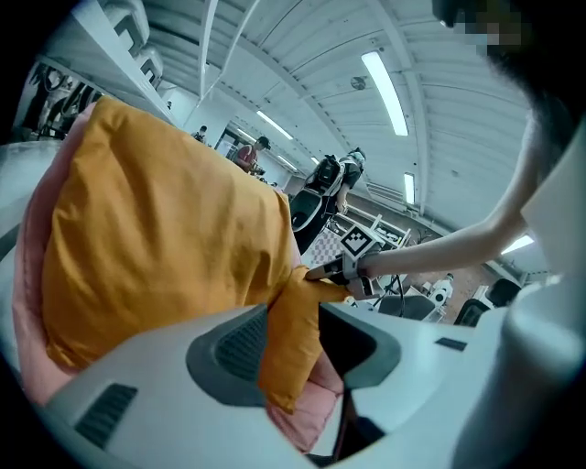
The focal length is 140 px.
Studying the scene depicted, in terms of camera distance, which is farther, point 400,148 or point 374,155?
point 374,155

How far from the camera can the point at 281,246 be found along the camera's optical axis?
33.3cm

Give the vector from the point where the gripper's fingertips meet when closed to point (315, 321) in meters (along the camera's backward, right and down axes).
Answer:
(-0.158, 0.040, 0.129)

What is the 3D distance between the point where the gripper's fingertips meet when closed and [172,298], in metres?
0.16

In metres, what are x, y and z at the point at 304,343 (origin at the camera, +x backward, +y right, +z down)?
(-0.249, 0.024, 0.224)

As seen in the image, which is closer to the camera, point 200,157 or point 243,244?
point 200,157

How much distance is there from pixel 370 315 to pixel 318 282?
0.27 meters

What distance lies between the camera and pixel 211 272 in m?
0.18

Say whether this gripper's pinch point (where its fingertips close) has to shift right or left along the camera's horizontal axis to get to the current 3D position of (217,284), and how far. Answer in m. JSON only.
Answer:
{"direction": "left", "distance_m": 0.125}

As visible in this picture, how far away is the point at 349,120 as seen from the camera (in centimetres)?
215.0

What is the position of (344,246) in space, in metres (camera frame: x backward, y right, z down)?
(-0.293, 0.113, 0.022)

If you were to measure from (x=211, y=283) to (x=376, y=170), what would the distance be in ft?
14.21

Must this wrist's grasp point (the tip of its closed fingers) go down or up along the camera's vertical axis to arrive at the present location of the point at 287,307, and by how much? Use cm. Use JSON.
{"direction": "down", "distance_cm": 10.6}

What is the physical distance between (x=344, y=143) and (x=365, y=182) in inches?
61.84

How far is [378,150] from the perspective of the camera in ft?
8.10

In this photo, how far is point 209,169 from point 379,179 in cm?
462.6

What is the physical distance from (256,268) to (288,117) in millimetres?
4255

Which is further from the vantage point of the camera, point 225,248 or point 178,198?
point 225,248

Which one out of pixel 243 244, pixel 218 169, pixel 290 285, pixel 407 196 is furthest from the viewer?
pixel 407 196

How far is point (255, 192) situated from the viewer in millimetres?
243

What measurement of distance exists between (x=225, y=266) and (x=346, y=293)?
0.870ft

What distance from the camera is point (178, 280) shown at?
0.14 meters

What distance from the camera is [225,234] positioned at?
0.631 ft

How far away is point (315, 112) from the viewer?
2.20 meters

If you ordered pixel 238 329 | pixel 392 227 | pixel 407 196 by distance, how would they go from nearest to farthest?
pixel 238 329 → pixel 407 196 → pixel 392 227

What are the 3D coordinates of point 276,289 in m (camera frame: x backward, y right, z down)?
(-0.314, -0.038, 0.123)

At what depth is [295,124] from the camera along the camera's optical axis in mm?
3193
